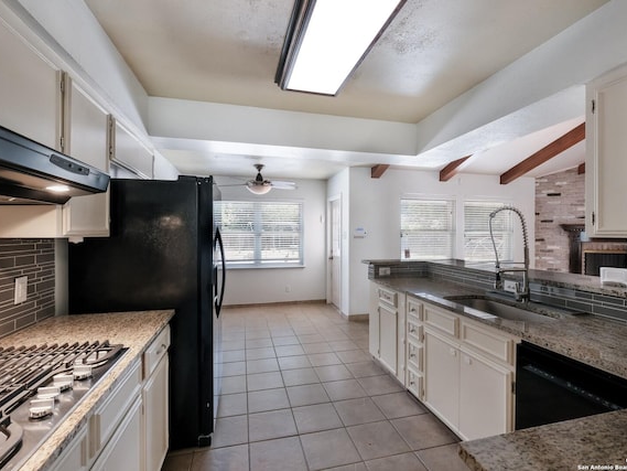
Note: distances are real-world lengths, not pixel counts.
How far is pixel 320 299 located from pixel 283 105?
4130 millimetres

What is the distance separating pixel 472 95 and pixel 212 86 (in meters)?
2.08

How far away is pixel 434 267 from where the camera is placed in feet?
10.8

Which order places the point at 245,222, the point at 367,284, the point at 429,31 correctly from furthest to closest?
the point at 245,222 > the point at 367,284 > the point at 429,31

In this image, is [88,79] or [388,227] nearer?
[88,79]

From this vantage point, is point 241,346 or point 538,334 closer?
point 538,334

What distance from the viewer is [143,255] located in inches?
78.9

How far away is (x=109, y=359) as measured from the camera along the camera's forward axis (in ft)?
4.16

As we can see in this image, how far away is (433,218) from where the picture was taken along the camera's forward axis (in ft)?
17.4

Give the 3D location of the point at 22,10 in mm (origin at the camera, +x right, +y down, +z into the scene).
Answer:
(-1092, -845, 1174)

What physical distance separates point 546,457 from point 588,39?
6.73 feet

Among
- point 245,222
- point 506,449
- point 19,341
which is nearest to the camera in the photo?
point 506,449

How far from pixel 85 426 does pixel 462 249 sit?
5528mm

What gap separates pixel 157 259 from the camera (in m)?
2.02

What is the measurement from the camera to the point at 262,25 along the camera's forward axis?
176 cm

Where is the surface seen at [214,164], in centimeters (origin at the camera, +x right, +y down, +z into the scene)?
(-154, -110, 479)

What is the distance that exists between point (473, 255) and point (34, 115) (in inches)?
231

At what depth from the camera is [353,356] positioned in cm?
352

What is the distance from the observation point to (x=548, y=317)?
1.89m

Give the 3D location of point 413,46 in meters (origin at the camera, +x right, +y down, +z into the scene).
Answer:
(0.63, -1.18, 1.90)

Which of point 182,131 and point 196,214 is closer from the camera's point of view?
point 196,214

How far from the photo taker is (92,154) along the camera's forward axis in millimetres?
1615

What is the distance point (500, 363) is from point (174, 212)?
2162mm
